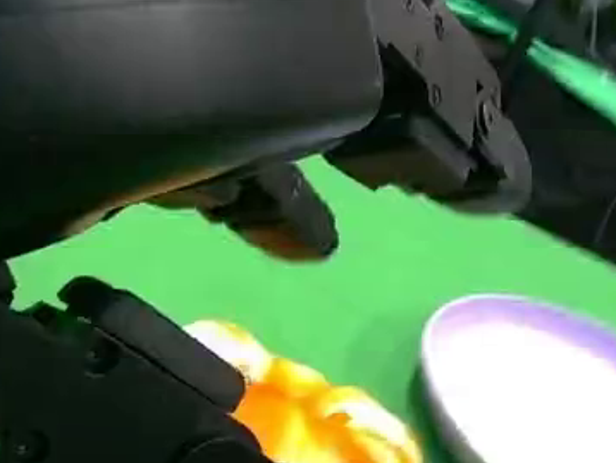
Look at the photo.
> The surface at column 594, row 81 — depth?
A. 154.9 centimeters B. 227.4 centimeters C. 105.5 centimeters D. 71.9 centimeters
C
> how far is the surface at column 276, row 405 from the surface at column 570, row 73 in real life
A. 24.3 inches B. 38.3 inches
B
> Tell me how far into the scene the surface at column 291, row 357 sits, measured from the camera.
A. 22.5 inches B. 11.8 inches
B
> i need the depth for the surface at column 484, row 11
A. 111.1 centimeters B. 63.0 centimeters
A
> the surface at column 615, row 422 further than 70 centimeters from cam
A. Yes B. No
B
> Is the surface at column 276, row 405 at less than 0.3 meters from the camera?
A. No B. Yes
B
